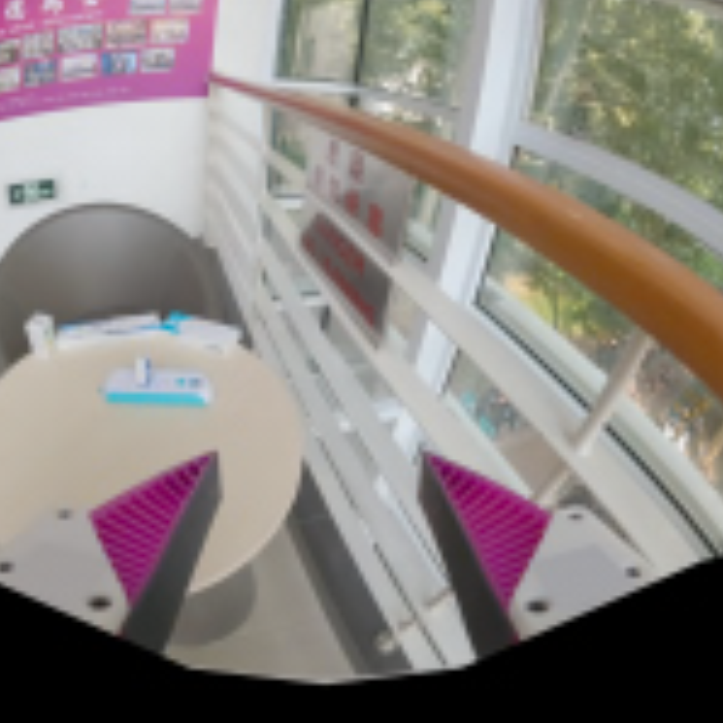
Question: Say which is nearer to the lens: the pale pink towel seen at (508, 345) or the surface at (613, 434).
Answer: Pale pink towel not found

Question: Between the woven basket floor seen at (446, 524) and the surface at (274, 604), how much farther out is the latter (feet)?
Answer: No woven basket floor in view

